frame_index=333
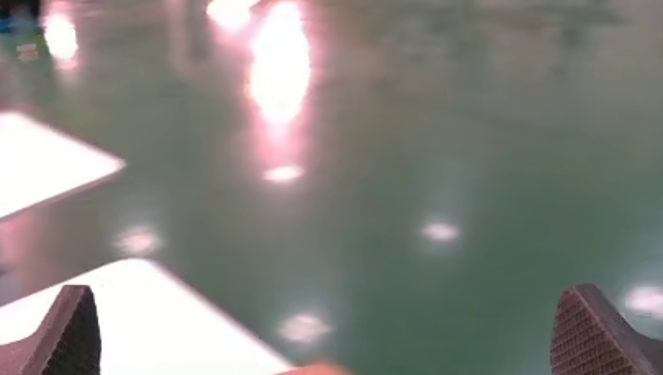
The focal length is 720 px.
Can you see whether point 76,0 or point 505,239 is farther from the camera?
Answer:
Point 76,0 is further.
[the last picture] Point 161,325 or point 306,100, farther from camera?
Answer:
Point 306,100.
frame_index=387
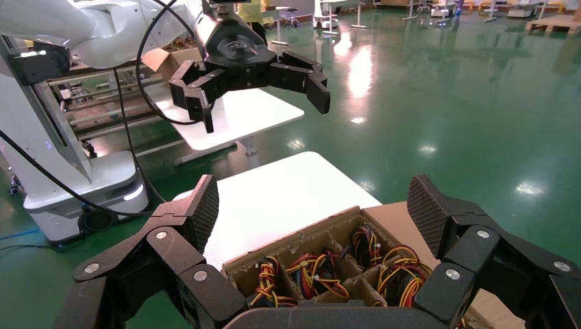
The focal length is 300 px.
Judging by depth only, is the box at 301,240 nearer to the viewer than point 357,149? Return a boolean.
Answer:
True
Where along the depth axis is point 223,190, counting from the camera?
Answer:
The camera is 0.98 m from point 223,190.
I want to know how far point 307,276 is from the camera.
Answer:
Looks like 0.41 m.
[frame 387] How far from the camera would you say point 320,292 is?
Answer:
Its depth is about 0.41 m.
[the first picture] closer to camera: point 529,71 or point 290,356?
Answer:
Pretty sure it's point 290,356.
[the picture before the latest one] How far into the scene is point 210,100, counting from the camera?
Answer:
Roughly 3.63 m from the viewpoint.
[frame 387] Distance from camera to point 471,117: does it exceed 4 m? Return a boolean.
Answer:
False
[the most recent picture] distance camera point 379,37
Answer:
Roughly 5.67 m.
